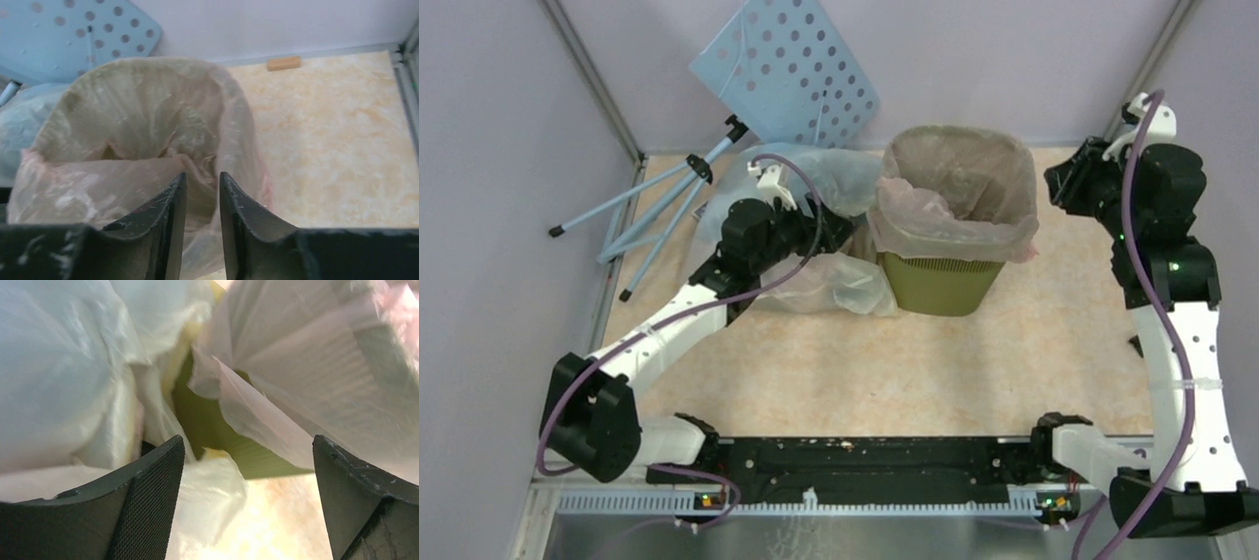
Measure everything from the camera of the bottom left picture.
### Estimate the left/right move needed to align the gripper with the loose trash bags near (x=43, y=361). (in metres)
0.103 to the left

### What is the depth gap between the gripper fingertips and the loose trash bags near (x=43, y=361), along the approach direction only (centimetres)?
2.4

